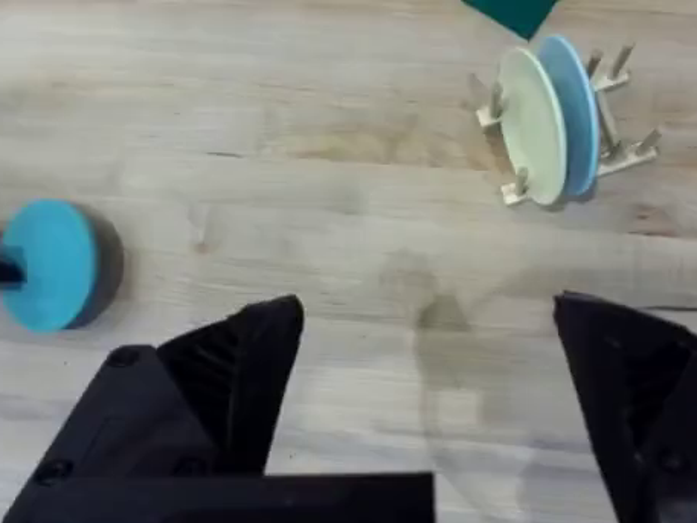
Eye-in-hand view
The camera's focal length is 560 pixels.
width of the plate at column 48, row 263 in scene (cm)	9.0
